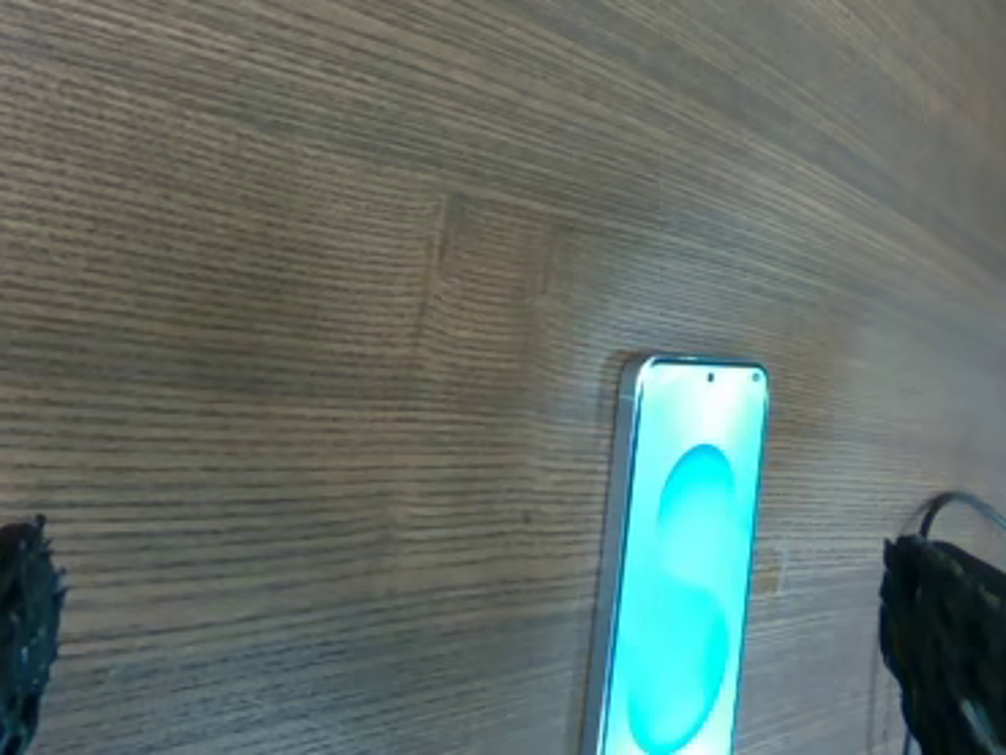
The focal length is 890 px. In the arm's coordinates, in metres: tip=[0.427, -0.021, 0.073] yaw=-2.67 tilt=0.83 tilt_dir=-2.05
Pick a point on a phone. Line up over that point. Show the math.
Phone: pixel (688, 565)
Going straight down, the gripper lands at: (157, 443)
Gap right in the picture ≈ 0.161 m
Gap up in the picture ≈ -0.057 m
Picture right, in the arm's axes = (cos(yaw), sin(yaw)) = (cos(-2.67), sin(-2.67)) = (-0.891, -0.454)
Picture up, in the arm's axes = (-sin(yaw), cos(yaw)) = (0.454, -0.891)
Move = gap right × picture right + gap up × picture up = 0.161 × (-0.891, -0.454) + (-0.057) × (0.454, -0.891) = (-0.169, -0.022) m
Target = tip + move = (0.427, -0.021) + (-0.169, -0.022) = (0.258, -0.043) m
Distance to move = √((-0.169)² + (-0.022)²) = 0.170 m
Already lined up (within 0.02 m)? 0.170 ≥ 0.02, so no
